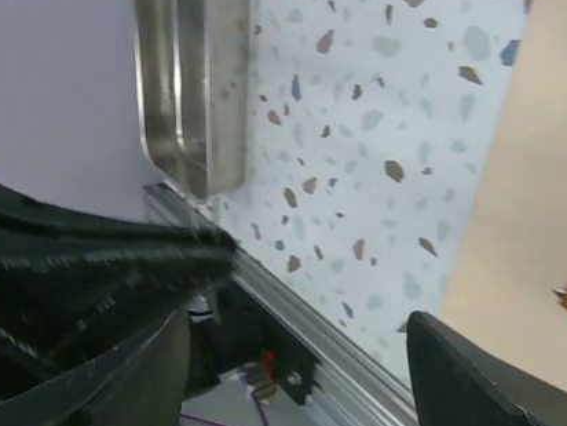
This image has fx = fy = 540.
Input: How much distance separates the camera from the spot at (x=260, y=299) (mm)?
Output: About 575mm
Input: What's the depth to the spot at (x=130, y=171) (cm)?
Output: About 76.5cm
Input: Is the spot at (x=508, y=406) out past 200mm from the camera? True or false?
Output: False
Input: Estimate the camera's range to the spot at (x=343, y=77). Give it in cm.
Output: About 41.3cm
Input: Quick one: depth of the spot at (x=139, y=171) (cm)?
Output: About 77.3cm
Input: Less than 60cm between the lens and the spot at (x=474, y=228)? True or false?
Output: True
